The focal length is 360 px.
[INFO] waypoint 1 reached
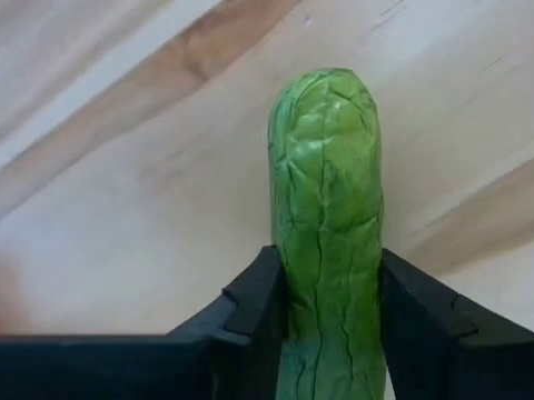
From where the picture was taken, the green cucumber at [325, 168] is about 0.082 metres away.
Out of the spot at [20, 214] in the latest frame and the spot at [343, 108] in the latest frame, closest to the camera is the spot at [343, 108] in the latest frame.
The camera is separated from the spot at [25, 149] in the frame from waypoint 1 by 0.123 metres.
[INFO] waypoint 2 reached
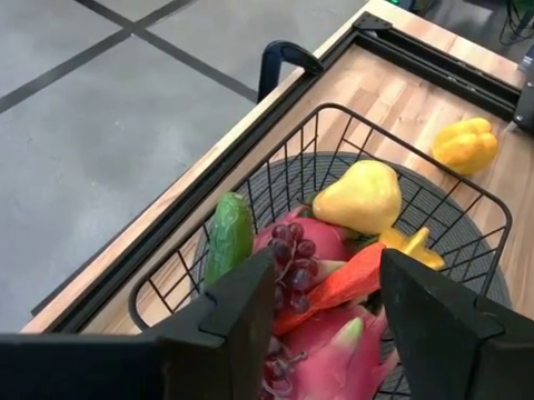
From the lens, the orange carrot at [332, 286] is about 0.301 metres away.
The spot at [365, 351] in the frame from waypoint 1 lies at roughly 0.090 metres from the camera.
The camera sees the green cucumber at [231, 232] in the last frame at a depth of 0.290 metres.
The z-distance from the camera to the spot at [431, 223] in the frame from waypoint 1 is 0.120 metres.
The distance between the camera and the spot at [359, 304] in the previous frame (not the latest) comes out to 0.088 metres.
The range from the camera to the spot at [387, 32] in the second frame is 0.657 metres.
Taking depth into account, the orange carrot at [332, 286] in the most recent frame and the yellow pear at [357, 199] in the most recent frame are 0.100 metres apart.
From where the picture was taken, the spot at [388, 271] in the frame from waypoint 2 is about 0.094 metres away.
